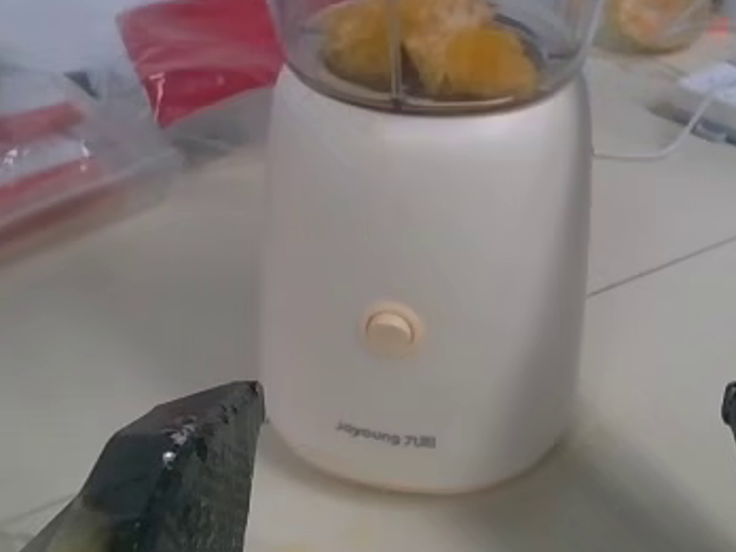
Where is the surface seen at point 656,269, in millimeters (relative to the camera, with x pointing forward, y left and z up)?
(438, -154, 4)

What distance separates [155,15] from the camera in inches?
22.30

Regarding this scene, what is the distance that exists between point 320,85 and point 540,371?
0.408 ft

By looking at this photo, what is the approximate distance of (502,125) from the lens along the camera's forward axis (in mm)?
256

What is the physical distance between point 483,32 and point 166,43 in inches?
13.68

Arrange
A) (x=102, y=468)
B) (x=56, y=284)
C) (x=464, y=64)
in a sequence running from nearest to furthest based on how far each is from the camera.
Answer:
(x=102, y=468) < (x=464, y=64) < (x=56, y=284)

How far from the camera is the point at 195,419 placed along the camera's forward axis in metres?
0.084

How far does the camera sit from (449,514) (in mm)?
301

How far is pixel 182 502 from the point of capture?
0.237 feet

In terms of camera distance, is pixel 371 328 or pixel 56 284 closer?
pixel 371 328

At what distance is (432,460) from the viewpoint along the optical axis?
0.298 metres

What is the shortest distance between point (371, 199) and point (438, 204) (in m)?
0.021

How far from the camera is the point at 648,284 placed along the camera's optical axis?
0.425 m

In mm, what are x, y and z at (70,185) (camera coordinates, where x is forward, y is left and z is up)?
(480, 166, 50)

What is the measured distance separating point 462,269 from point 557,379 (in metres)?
0.069

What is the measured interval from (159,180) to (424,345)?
288 mm

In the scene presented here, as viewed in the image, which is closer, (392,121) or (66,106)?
(392,121)

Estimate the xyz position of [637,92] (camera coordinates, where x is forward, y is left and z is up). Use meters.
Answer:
(0.638, -0.205, 0.141)

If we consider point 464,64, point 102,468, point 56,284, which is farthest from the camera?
point 56,284

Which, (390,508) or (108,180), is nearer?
(390,508)

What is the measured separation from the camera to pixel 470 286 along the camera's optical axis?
27.0cm

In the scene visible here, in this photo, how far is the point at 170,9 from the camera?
56.7 cm

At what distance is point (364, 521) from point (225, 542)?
223mm
